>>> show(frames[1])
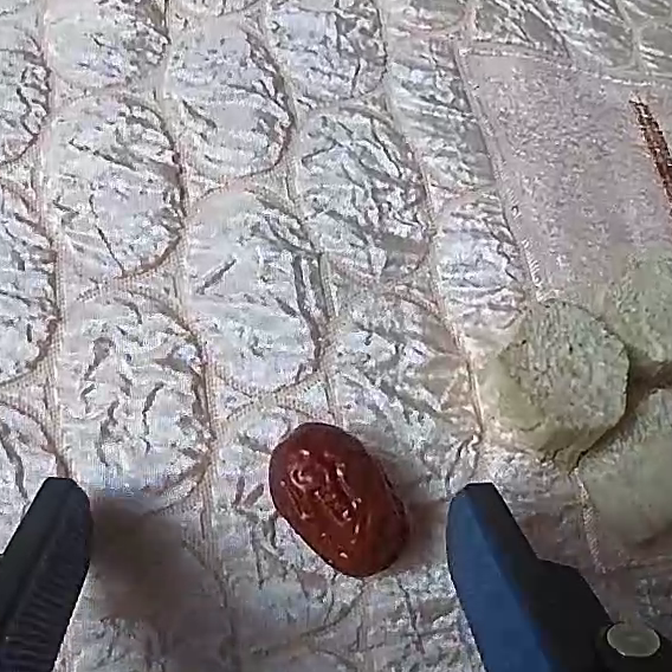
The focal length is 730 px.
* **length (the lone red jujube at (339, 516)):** 29 mm
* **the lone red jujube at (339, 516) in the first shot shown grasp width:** 19 mm
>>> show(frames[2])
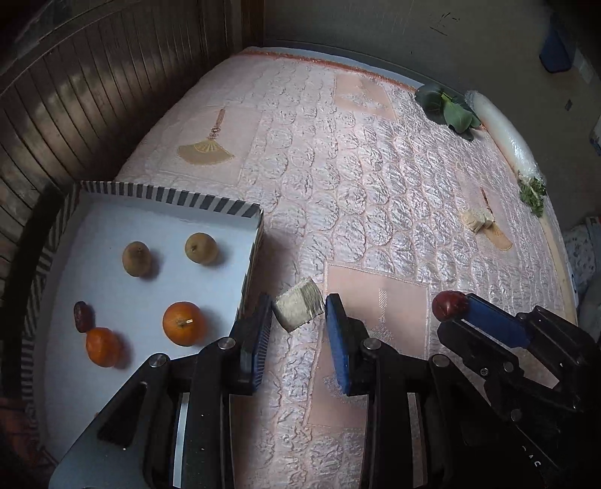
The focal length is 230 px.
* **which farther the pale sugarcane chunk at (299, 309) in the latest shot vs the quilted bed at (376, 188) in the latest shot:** the quilted bed
